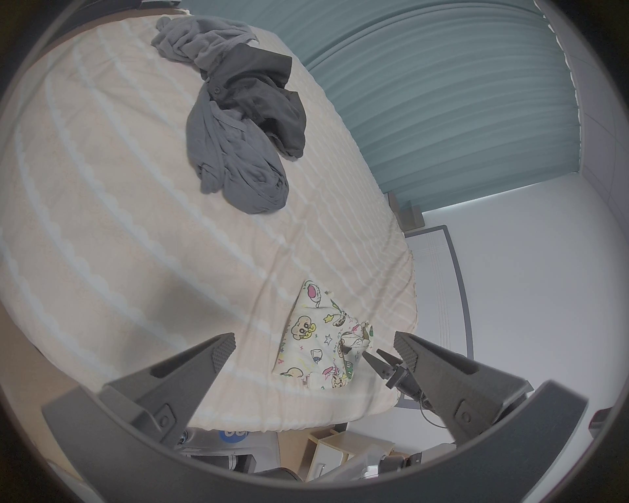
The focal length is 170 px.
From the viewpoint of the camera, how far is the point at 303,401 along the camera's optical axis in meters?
0.282

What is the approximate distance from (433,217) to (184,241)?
6.557 ft

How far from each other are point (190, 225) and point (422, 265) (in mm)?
1545

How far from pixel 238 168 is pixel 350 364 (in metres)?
0.498

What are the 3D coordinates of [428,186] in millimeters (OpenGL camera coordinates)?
(1135, 654, -1434)

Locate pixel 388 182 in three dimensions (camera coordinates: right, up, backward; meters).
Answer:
(0.744, 0.699, -1.555)

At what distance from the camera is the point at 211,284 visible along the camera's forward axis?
0.214 m

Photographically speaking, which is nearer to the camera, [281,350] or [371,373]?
[281,350]

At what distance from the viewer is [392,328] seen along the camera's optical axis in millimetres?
749

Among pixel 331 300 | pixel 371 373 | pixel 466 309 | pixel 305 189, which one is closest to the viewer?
pixel 331 300

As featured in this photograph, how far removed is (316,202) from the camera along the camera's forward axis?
471 millimetres

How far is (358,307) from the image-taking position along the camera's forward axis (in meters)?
0.537

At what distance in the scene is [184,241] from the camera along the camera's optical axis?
0.641 feet

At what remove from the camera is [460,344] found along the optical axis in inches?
30.71

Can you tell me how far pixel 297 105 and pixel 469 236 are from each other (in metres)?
1.640

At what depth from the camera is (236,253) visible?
0.840ft

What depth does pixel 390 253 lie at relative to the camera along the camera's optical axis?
95.8 centimetres

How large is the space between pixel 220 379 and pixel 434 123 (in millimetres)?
1817

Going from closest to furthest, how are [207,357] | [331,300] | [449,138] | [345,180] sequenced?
[207,357] → [331,300] → [345,180] → [449,138]

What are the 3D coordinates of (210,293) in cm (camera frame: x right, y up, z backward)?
(-14.3, -5.8, -21.1)

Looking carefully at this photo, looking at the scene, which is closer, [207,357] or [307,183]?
[207,357]

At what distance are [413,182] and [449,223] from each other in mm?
544

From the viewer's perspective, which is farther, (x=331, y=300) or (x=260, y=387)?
(x=331, y=300)
